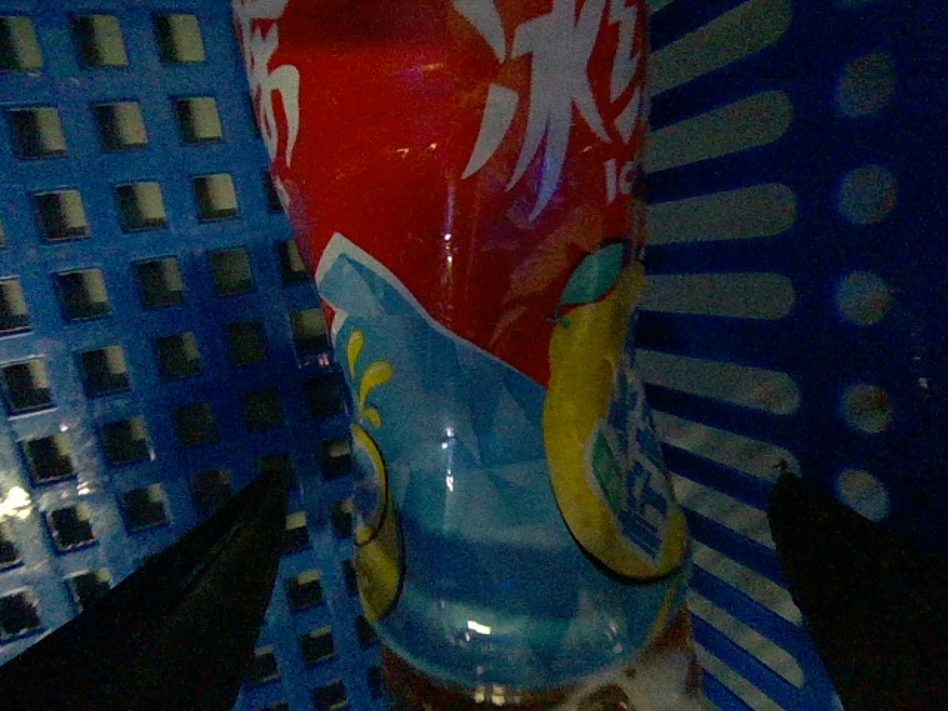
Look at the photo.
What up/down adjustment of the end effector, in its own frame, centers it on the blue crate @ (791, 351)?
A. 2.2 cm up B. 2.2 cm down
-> A
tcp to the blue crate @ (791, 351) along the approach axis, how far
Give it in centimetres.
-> 1.1 cm
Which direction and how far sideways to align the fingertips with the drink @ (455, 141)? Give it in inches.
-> 0.4 in left
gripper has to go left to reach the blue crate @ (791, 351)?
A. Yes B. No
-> B
